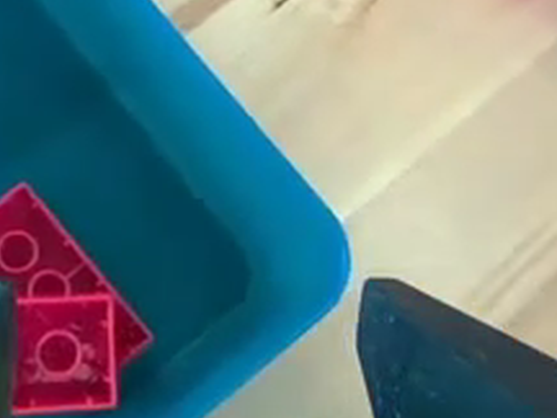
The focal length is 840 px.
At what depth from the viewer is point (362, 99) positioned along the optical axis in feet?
1.031

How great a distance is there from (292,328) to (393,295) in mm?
131

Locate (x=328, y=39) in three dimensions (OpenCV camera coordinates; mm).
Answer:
(17, -63, 315)

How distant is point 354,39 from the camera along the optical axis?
1.041 ft

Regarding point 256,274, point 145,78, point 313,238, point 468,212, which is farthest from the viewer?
point 468,212

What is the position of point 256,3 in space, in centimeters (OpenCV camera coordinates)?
(-0.9, -7.6, 31.0)

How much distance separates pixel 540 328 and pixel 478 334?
0.773 feet

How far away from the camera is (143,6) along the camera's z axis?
0.232 meters

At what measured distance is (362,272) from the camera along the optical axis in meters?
0.304

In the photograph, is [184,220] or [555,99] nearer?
[184,220]

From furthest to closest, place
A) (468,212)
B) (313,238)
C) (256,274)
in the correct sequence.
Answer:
1. (468,212)
2. (256,274)
3. (313,238)

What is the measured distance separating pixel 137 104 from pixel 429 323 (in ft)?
0.685

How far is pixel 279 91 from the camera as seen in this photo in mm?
307

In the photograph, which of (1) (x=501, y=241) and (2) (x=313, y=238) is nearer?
(2) (x=313, y=238)

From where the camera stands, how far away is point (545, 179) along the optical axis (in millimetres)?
327

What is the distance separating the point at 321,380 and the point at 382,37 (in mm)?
127

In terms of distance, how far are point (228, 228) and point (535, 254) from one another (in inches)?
4.42

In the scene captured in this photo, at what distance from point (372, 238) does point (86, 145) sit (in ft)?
0.349

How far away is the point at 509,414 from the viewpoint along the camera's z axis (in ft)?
0.265

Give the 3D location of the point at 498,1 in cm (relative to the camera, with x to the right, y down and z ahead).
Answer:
(8.2, -7.9, 33.4)

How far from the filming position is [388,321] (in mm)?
102

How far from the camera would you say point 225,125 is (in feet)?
0.804

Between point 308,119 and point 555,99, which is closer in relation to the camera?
point 308,119
